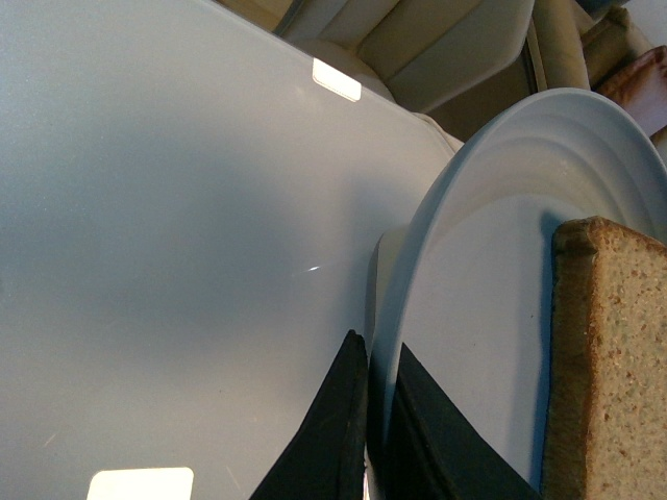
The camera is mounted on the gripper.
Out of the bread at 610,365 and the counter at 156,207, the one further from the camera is the counter.
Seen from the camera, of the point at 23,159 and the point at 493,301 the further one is the point at 23,159.
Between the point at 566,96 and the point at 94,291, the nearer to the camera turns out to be the point at 566,96.
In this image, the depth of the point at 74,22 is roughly 376 mm.
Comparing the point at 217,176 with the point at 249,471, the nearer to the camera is the point at 249,471.
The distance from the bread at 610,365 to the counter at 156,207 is 358 mm.
